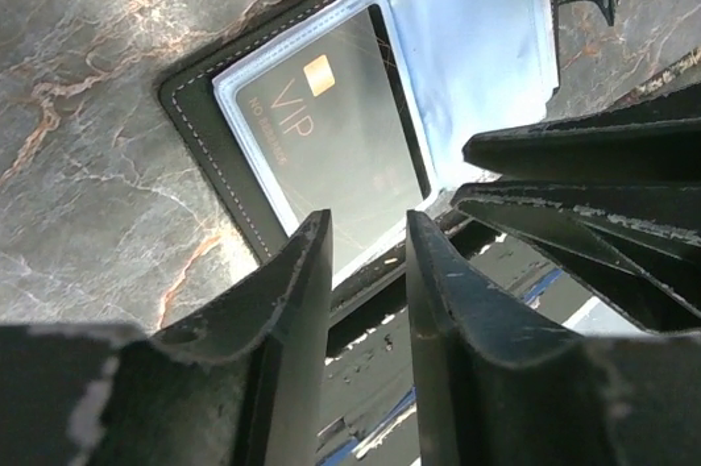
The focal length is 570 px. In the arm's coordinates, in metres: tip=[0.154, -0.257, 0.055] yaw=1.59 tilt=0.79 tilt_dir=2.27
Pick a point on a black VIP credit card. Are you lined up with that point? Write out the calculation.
Black VIP credit card: pixel (326, 111)
Where the gripper would land if it went straight down: (290, 171)
Gap right in the picture ≈ 0.013 m
Gap up in the picture ≈ 0.018 m
Picture right, in the arm's axes = (cos(yaw), sin(yaw)) = (cos(1.59), sin(1.59)) = (-0.019, 1.000)
Picture up, in the arm's axes = (-sin(yaw), cos(yaw)) = (-1.000, -0.019)
Move = gap right * picture right + gap up * picture up = 0.013 * (-0.019, 1.000) + 0.018 * (-1.000, -0.019) = (-0.018, 0.013) m
Goal = tip + move = (0.154, -0.257) + (-0.018, 0.013) = (0.136, -0.244) m
Length of the move = sqrt((-0.018)^2 + 0.013^2) = 0.022 m
Lined up (within 0.02 m)? 0.022 >= 0.02, so no
